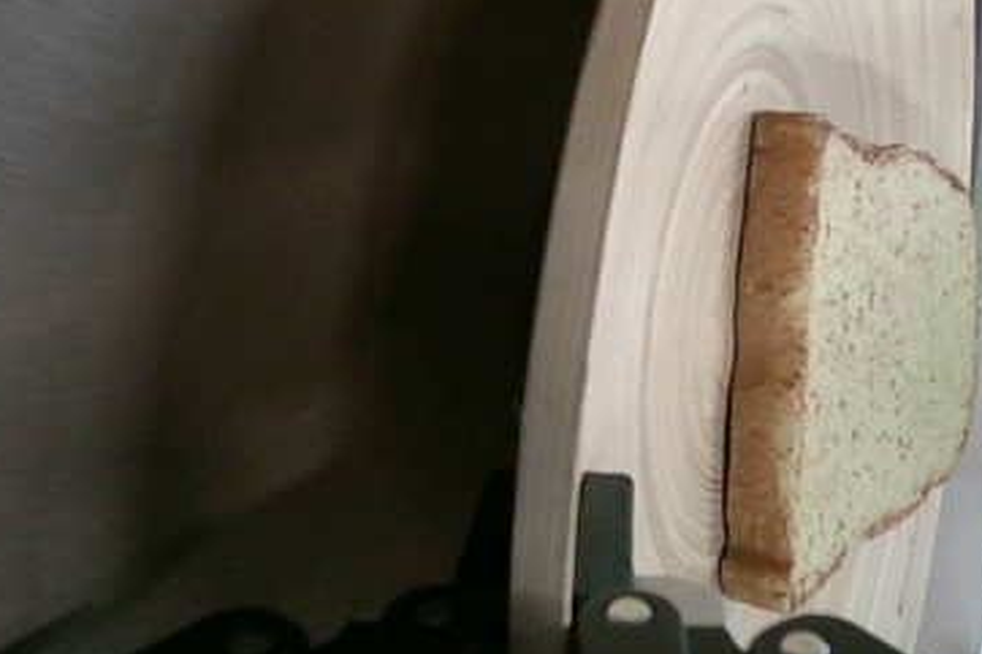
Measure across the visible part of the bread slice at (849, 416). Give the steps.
Physical size ≈ 10.4 cm
Opposite edges: (839, 564), (870, 144)
Size in the image = sqrt((870 - 839)^2 + (564 - 144)^2) = 421 px
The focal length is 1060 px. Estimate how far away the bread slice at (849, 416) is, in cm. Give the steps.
Distance from the camera = focal length * physical size / size in the image = 1060 * 10.4 / 421 = 26.2 cm
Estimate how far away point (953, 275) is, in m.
0.332
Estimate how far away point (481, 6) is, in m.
0.172
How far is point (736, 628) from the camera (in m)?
0.235
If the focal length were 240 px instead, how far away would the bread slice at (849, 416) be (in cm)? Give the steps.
Distance from the camera = focal length * physical size / size in the image = 240 * 10.4 / 421 = 5.9 cm
